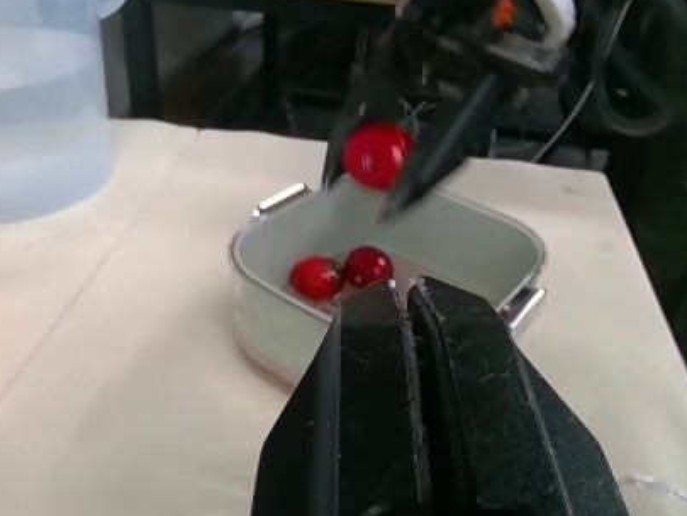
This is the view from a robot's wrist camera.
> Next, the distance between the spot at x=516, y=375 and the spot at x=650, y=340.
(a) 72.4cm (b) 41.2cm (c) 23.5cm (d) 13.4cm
(b)
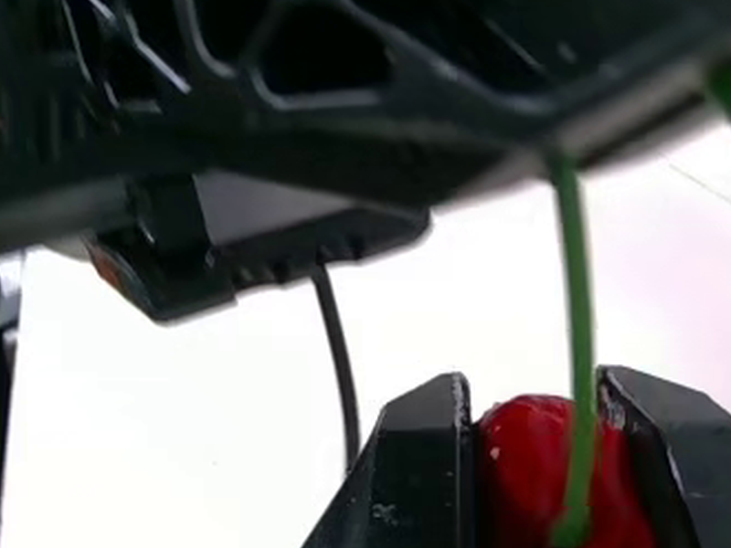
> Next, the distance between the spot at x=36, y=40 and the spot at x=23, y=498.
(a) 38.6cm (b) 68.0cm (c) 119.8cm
(a)
